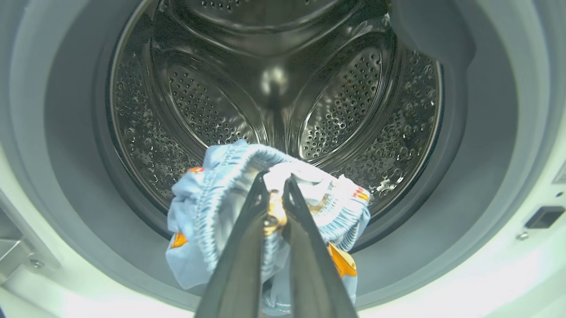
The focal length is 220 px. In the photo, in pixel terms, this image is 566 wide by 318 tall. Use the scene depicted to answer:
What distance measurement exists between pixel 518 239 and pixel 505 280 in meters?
0.058

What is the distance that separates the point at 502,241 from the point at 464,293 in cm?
8.4

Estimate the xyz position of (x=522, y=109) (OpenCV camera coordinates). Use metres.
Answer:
(0.110, -0.020, 0.093)

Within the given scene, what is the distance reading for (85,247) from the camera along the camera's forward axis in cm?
16.3

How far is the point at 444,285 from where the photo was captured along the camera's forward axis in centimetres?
19.6

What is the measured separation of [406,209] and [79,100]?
273 mm

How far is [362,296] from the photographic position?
0.705 ft

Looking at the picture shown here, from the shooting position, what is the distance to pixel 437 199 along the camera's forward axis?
0.172 metres

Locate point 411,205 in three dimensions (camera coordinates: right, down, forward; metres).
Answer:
(0.119, 0.049, 0.196)

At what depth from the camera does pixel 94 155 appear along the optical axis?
178mm

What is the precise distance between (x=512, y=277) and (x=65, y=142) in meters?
0.370

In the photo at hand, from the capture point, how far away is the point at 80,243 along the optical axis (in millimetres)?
160

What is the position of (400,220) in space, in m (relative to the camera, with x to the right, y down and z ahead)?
(0.113, 0.065, 0.205)

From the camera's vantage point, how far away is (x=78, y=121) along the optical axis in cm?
14.8

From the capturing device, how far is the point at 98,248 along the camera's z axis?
17.3cm

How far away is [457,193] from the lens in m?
0.153
